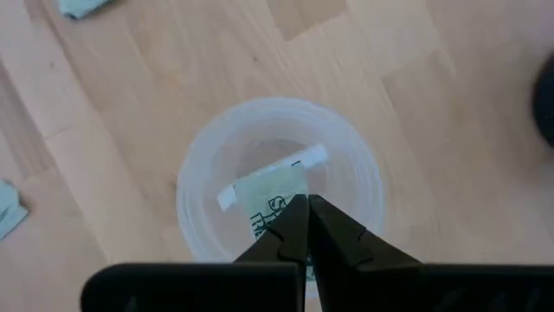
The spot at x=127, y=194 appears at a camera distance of 202 mm.
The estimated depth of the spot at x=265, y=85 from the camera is 191 mm.
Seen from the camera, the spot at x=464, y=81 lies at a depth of 185 mm.
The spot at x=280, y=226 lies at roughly 76 mm from the camera.
